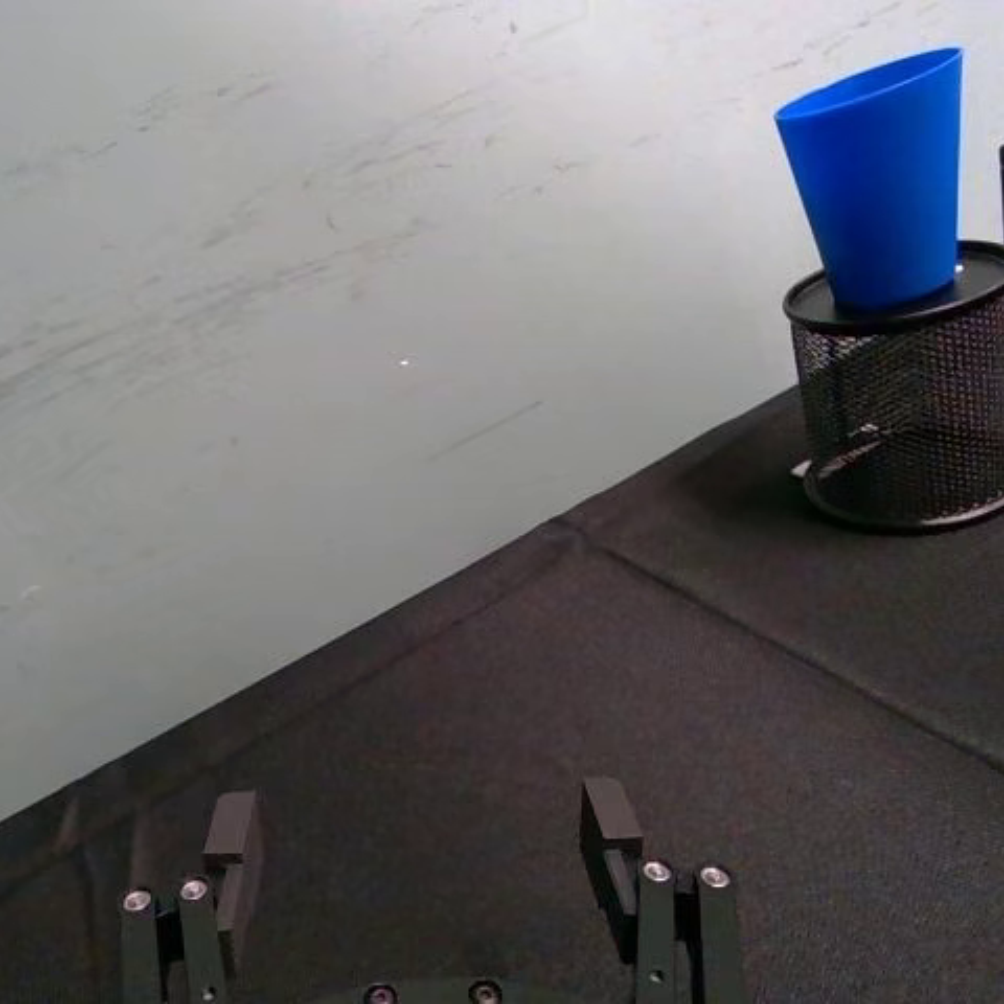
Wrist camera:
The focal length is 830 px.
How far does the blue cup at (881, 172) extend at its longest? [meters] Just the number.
0.096
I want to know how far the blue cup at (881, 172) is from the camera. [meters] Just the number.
0.299
